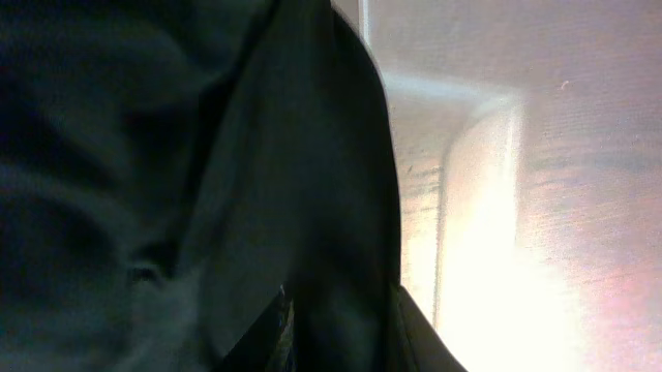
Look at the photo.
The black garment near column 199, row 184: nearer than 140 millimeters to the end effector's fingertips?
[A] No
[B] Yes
[B] Yes
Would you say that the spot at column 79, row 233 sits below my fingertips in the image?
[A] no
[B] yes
[A] no
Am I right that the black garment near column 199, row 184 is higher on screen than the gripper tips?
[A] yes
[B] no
[A] yes
